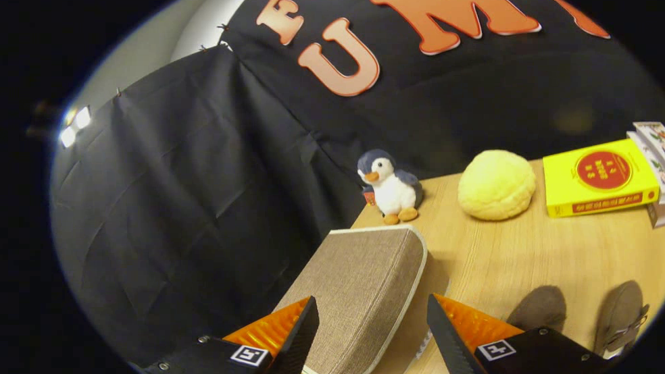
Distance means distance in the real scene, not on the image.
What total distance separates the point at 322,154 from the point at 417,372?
989 millimetres

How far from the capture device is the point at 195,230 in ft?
2.504

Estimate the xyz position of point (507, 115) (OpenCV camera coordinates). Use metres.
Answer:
(0.442, -0.237, 0.422)

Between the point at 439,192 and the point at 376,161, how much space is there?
0.208 meters

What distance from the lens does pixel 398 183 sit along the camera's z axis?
545 mm

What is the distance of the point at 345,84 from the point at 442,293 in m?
0.780

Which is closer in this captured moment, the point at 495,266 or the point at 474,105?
the point at 495,266

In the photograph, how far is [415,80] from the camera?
54.9 cm

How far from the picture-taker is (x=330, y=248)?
36.4 cm

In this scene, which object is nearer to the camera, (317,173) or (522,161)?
(522,161)

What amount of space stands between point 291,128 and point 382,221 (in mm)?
657

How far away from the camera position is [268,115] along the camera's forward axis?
38.38 inches

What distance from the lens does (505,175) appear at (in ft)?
1.011

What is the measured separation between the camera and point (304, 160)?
1.008m

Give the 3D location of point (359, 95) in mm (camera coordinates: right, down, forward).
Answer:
(83, -376, 727)

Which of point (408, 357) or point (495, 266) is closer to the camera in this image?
point (408, 357)

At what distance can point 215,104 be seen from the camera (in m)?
0.894

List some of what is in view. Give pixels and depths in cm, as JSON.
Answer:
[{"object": "black cloth wall", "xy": [189, 194], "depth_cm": 78.4}, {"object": "wooden table", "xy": [540, 254], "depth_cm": 22.6}, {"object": "toy penguin", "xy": [388, 187], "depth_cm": 55.4}, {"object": "round yellow cushion", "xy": [497, 185], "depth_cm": 31.6}, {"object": "storage box", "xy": [361, 295], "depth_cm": 22.6}]
